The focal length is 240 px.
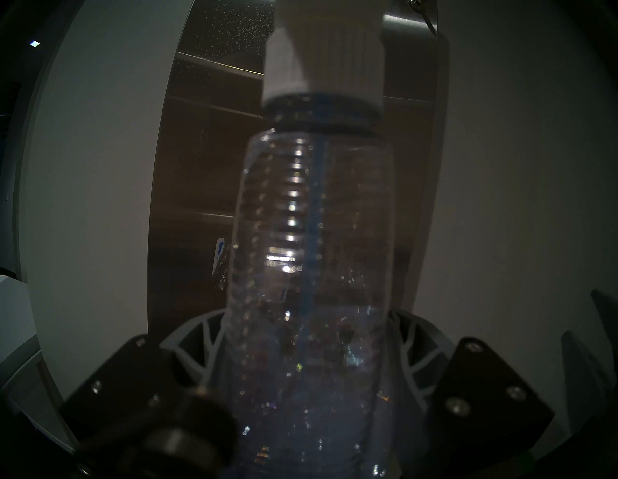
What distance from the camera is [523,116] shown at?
322mm

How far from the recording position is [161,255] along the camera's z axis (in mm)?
248

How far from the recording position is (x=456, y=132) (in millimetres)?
315

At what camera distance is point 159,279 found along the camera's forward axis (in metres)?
0.252

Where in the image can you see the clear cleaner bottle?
(312, 233)

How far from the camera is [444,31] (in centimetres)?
29.0

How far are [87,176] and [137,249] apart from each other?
109 mm

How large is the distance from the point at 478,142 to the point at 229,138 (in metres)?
0.354

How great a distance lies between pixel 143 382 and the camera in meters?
0.055

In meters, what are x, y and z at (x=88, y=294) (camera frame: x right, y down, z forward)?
(-0.278, 0.068, 0.250)

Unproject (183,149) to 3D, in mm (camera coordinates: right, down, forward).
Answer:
(-132, -97, 234)

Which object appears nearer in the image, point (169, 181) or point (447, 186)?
point (169, 181)

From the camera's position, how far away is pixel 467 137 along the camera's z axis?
318 mm

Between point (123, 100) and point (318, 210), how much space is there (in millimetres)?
297

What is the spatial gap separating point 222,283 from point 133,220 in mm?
123

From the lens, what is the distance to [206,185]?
0.242 meters

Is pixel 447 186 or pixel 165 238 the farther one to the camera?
pixel 447 186

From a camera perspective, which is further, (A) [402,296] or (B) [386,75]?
(A) [402,296]
